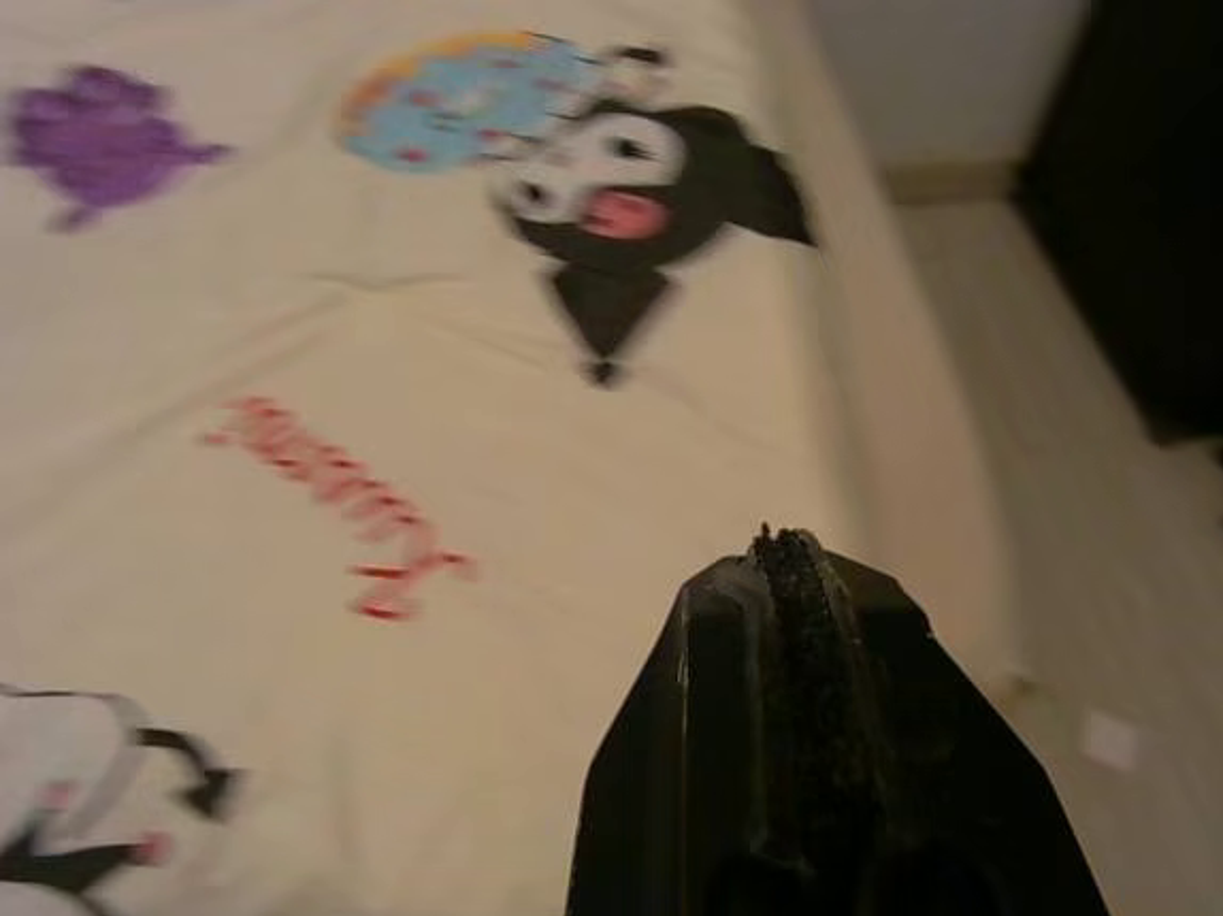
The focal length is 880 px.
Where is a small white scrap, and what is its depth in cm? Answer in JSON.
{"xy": [1111, 740], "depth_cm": 84.7}
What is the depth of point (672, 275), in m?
0.44
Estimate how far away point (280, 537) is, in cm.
36.4
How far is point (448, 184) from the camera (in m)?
0.48
